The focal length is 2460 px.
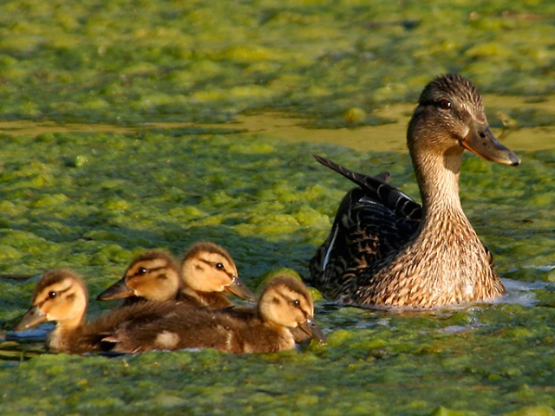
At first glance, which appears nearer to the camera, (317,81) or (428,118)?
(428,118)

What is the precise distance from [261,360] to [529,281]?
333cm

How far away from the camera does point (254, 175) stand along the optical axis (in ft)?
58.7

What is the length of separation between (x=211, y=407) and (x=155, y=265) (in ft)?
8.45

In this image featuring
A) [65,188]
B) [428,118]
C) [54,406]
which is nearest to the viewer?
[54,406]

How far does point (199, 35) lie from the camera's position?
24.7 meters

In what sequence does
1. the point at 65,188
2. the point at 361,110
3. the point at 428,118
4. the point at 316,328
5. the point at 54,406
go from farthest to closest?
the point at 361,110, the point at 65,188, the point at 428,118, the point at 316,328, the point at 54,406

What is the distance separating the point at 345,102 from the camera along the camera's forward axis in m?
21.5

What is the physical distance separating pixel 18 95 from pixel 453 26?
557 cm

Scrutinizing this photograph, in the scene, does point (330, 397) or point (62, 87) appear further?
point (62, 87)

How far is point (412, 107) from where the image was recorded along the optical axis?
69.0ft

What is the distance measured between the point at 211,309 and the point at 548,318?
1867 millimetres

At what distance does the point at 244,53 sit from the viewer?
23.8m

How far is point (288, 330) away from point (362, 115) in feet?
30.4

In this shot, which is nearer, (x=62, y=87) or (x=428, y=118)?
(x=428, y=118)

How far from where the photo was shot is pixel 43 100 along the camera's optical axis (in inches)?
840

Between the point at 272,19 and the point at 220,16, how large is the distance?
1.82 ft

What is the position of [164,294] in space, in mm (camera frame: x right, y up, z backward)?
(-567, -432, -12330)

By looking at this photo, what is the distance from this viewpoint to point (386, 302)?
13.6m

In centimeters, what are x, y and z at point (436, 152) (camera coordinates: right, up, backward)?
(91, 32, -1408)

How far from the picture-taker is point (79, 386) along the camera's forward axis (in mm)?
10300

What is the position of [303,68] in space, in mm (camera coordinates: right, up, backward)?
(241, 1322, -23218)

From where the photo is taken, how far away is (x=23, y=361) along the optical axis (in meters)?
11.1
